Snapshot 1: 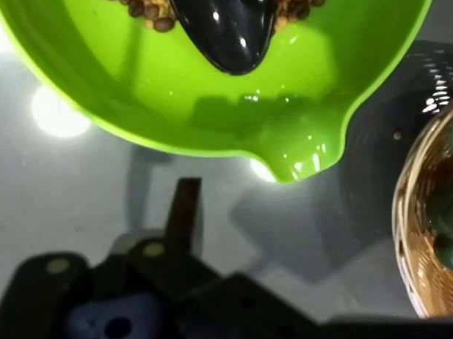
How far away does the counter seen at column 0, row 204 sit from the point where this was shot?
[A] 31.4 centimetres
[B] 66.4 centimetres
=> [A] 31.4 centimetres
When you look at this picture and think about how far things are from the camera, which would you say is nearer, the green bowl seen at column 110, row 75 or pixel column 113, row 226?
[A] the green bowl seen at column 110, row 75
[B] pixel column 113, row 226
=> [A] the green bowl seen at column 110, row 75
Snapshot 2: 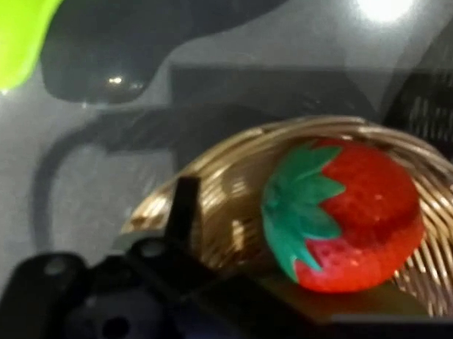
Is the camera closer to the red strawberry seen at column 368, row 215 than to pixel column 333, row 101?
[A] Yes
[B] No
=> [A] Yes
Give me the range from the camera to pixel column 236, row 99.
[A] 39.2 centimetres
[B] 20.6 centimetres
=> [B] 20.6 centimetres
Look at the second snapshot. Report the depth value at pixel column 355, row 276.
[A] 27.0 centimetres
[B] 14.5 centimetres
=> [B] 14.5 centimetres
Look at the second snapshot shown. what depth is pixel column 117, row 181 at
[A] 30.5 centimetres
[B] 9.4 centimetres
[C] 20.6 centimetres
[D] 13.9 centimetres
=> [C] 20.6 centimetres
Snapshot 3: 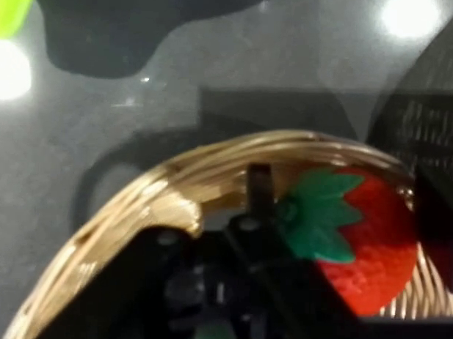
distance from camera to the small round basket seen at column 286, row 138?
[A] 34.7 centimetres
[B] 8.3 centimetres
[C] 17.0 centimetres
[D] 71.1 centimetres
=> [C] 17.0 centimetres
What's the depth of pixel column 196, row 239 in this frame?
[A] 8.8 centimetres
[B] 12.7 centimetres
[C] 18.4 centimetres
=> [B] 12.7 centimetres
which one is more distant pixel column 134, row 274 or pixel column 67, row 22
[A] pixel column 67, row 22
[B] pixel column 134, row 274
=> [A] pixel column 67, row 22
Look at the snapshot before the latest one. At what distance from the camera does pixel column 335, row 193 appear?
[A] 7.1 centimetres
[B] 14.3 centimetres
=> [B] 14.3 centimetres
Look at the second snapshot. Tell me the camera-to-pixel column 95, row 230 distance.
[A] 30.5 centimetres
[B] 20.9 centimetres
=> [B] 20.9 centimetres
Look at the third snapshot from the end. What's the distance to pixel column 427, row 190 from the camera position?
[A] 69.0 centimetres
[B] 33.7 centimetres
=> [B] 33.7 centimetres
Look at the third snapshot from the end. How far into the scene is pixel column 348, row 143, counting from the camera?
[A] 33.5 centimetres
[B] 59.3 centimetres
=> [A] 33.5 centimetres
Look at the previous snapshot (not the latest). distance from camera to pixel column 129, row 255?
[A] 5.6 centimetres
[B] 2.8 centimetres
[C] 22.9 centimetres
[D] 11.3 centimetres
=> [D] 11.3 centimetres
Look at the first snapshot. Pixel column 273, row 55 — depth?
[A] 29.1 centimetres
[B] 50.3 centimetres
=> [A] 29.1 centimetres
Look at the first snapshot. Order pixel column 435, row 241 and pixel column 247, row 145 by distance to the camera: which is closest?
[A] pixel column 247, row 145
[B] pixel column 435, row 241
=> [A] pixel column 247, row 145
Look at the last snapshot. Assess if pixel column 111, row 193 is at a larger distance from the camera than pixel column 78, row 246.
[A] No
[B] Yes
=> [B] Yes
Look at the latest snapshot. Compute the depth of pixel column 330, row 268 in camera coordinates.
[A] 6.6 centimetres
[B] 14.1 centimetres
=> [B] 14.1 centimetres
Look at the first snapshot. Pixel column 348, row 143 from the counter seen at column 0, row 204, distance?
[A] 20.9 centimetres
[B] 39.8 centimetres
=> [A] 20.9 centimetres
